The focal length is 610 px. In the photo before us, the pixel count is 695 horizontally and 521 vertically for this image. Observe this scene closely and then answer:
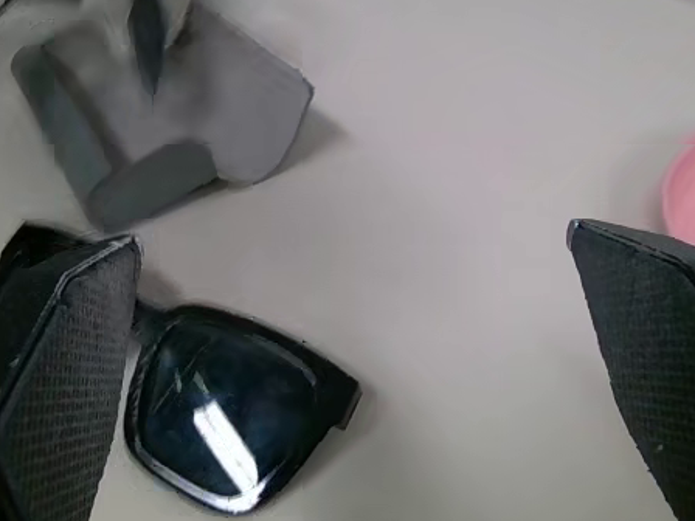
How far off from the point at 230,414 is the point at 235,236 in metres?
0.093

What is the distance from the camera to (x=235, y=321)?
19.2cm

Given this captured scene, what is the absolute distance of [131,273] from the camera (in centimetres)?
9.1

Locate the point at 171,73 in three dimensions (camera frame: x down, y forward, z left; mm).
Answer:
(-105, 331, 98)

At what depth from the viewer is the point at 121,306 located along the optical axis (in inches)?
3.47

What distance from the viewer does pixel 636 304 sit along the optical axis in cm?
8.6

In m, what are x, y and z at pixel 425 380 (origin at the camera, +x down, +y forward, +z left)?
(0.039, 0.204, -0.025)

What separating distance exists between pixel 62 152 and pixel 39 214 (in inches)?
1.15

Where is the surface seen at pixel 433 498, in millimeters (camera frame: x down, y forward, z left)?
(65, 175, -23)

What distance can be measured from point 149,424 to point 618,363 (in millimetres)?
131

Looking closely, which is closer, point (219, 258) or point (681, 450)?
point (681, 450)

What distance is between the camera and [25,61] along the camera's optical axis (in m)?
0.309

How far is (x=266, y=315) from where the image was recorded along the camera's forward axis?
221mm

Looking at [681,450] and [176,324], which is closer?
[681,450]

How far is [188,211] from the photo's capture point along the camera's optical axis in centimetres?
26.2

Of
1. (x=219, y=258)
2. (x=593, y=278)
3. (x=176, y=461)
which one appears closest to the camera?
(x=593, y=278)

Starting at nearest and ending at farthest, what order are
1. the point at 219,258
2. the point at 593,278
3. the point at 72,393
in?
the point at 72,393 < the point at 593,278 < the point at 219,258

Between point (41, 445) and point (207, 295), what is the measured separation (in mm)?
166

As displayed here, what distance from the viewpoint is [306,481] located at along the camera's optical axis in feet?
0.587

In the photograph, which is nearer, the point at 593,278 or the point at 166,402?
the point at 593,278

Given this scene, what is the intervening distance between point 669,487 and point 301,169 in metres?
0.224

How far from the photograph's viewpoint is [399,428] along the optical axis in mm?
192

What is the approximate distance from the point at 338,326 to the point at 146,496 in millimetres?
83
